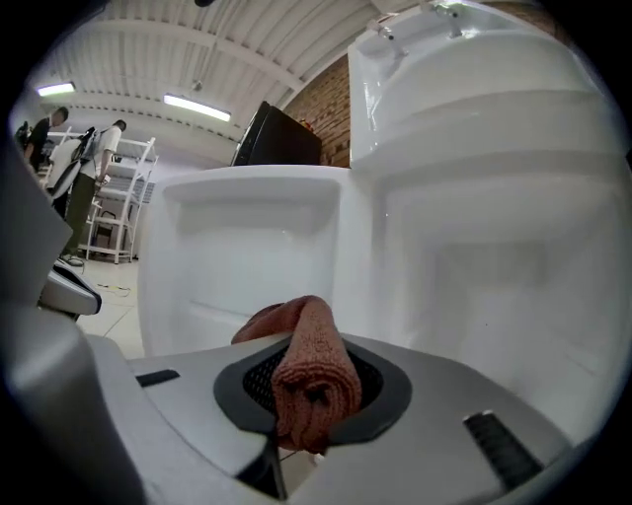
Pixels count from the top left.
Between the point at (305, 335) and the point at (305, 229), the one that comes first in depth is the point at (305, 335).
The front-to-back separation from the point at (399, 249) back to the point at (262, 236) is 0.043 metres.
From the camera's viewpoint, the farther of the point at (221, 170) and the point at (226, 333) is the point at (226, 333).
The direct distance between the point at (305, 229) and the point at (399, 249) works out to 0.097 metres.
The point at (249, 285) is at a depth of 0.158 metres.
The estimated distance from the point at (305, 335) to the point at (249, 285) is 0.106 metres.
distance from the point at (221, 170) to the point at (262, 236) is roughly 0.085 metres
